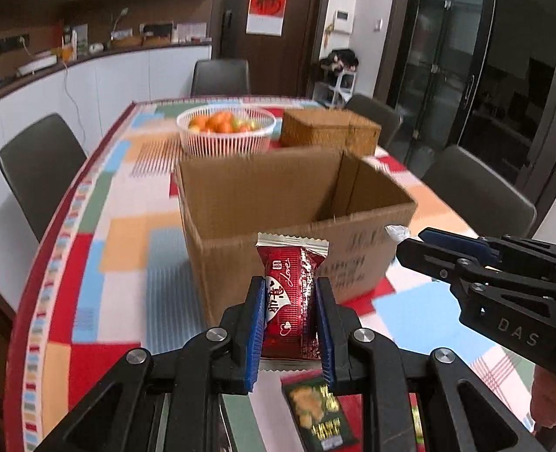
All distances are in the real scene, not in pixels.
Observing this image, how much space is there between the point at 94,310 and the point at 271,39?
253.9cm

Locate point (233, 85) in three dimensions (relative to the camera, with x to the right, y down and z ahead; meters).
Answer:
(-0.301, -0.916, 1.566)

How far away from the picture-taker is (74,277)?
0.308 meters

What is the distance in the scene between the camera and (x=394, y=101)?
1.804 m

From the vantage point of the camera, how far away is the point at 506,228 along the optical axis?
1.637ft

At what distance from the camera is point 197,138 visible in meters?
0.562

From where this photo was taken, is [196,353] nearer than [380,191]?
Yes

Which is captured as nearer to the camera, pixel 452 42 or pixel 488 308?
pixel 488 308

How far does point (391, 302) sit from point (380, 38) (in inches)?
84.14

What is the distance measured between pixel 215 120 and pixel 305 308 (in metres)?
0.631

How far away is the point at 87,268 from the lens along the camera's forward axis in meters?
0.326

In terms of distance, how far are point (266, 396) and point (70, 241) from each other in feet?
1.280

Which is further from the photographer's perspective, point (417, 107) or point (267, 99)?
point (417, 107)

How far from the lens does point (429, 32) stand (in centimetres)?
126.1

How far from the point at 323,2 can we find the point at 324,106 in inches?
40.04

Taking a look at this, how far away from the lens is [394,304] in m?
0.344

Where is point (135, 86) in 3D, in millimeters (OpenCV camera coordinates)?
(-1071, -1017, 1593)

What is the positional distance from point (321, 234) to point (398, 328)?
7.85 inches

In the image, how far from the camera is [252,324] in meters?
0.087

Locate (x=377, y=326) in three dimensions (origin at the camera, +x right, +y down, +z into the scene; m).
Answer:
(0.128, 0.132, 0.315)

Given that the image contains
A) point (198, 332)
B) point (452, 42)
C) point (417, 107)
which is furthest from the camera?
point (417, 107)

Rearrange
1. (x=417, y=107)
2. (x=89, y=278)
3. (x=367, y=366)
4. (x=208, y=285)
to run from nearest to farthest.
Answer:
(x=367, y=366)
(x=208, y=285)
(x=89, y=278)
(x=417, y=107)

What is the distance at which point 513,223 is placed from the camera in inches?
19.06
